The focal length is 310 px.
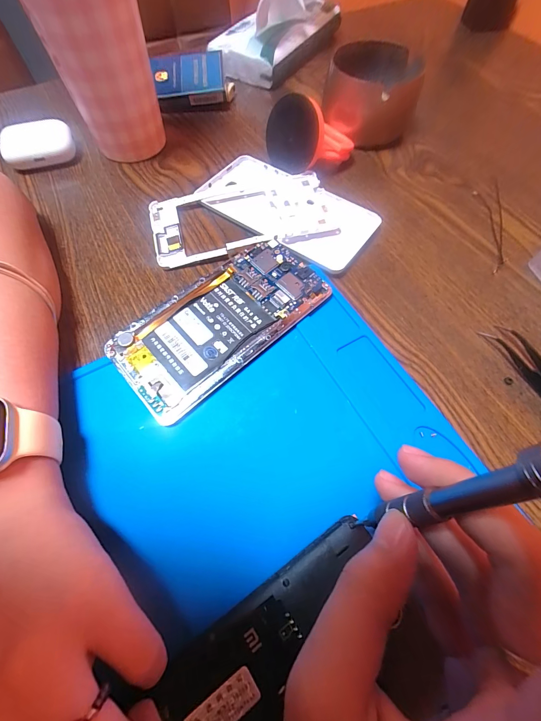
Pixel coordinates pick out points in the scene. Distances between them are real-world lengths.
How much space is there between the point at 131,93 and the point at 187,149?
62 millimetres

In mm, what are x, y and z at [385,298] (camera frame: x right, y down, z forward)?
(83, -45, 220)

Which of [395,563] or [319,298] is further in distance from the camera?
[319,298]

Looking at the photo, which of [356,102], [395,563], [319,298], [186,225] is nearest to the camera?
[395,563]

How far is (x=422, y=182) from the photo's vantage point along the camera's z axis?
0.280m

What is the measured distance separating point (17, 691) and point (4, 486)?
0.069 meters

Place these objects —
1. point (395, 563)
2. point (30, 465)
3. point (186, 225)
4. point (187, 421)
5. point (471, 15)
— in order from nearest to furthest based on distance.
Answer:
point (395, 563), point (30, 465), point (187, 421), point (186, 225), point (471, 15)

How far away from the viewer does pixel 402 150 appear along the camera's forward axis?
0.296 m

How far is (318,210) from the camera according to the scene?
0.812 ft

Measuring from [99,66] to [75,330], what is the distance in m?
0.193

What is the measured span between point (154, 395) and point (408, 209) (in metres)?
0.253

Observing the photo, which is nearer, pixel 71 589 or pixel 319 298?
pixel 71 589

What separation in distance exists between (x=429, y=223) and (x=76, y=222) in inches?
11.47

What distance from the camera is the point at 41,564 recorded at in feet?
0.351

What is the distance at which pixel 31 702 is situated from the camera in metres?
0.085

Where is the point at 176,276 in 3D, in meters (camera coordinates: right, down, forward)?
(-0.070, -0.062, 0.227)

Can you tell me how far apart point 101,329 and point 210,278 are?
82mm

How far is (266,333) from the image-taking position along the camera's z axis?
0.639ft

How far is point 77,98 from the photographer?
24.3 cm

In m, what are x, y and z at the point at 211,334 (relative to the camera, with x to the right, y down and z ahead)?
(-0.038, -0.017, 0.197)

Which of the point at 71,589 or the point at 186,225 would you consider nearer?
the point at 71,589

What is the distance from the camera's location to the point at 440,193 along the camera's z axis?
0.274m

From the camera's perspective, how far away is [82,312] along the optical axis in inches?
8.35
